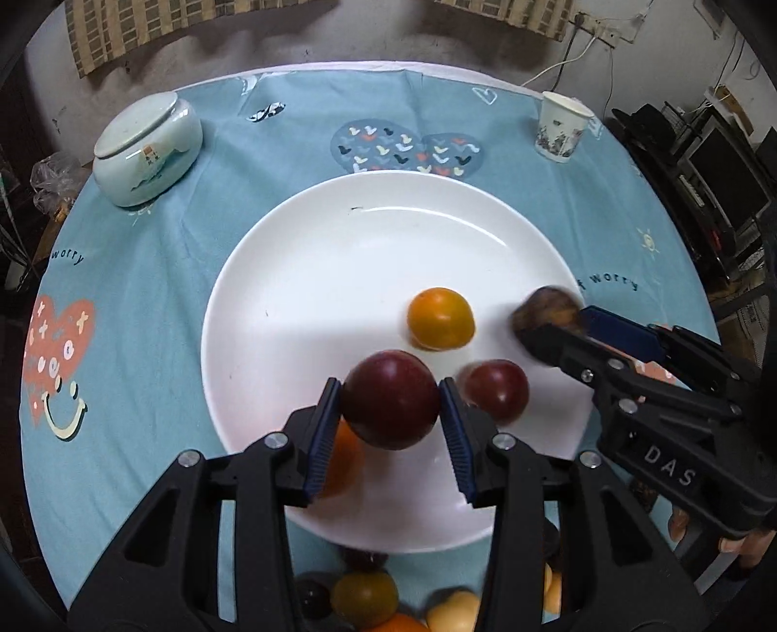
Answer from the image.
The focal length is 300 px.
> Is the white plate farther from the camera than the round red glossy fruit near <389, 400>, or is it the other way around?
The white plate is the more distant one.
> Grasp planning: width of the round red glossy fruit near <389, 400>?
Around 3.8 cm across.
